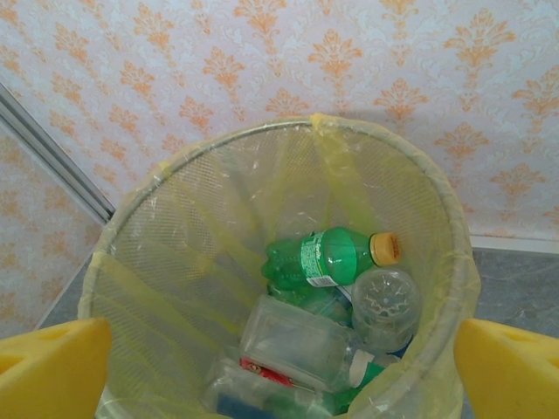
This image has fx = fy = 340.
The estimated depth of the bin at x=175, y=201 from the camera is 31.9 cm.
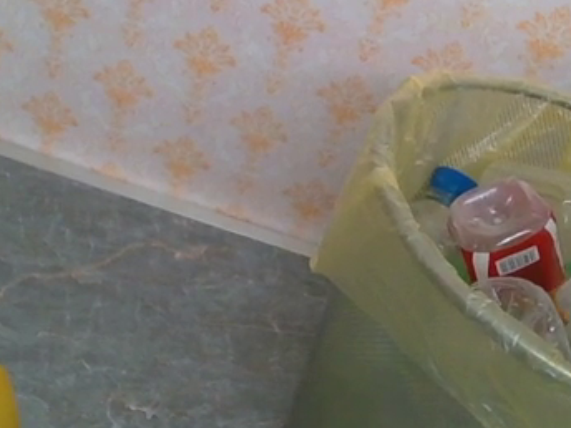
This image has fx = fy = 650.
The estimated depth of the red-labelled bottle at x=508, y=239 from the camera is 36.9 cm.
